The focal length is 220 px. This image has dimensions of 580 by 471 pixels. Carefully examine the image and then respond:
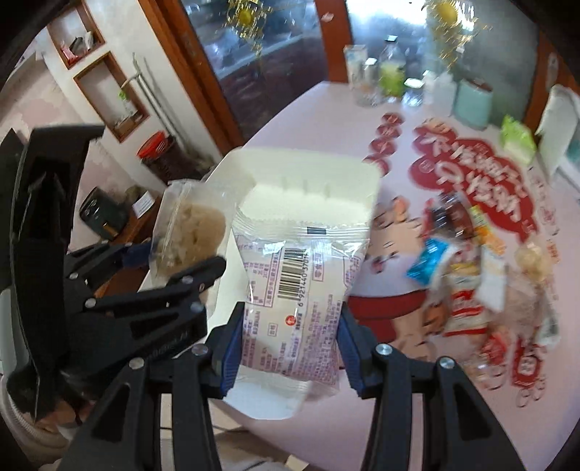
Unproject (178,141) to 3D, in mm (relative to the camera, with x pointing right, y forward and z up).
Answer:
(-717, 1161, 691)

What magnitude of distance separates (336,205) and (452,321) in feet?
0.765

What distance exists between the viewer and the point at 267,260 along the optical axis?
10.3cm

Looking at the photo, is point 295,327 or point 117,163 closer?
point 295,327

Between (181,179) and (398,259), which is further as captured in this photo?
(181,179)

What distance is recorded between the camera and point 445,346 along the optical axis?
205mm

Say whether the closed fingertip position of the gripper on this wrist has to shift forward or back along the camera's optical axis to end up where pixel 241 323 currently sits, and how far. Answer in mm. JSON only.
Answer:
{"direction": "back", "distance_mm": 29}

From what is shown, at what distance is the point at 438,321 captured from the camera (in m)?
0.222

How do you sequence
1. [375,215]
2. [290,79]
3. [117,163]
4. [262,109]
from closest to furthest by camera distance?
[375,215] < [290,79] < [262,109] < [117,163]

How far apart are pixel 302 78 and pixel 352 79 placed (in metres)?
0.254

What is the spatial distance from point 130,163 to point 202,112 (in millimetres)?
592

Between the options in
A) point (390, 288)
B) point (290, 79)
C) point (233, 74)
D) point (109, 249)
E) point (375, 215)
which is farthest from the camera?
point (233, 74)

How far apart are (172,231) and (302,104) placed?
21.50 inches

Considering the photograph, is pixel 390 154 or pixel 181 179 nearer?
pixel 390 154

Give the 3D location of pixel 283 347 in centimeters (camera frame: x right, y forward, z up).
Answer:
(-0.3, 9.6, -4.6)

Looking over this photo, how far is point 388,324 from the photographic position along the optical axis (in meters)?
0.238

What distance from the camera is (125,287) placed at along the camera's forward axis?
1.004 meters

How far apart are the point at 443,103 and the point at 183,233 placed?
0.650 m

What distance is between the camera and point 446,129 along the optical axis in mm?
376

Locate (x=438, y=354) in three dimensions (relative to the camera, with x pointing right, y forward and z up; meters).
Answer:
(0.179, 0.203, -0.128)

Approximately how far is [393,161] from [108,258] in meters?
0.433

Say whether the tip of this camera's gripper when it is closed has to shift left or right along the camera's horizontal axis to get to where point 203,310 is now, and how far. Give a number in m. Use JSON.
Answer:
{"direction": "left", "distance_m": 0.045}

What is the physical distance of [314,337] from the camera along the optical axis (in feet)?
0.319

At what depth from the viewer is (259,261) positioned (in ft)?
0.341

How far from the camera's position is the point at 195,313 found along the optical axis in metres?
0.100

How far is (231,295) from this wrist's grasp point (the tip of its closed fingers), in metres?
0.189

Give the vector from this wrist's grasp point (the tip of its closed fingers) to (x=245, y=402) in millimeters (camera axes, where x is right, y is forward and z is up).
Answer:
(-44, 40, -108)
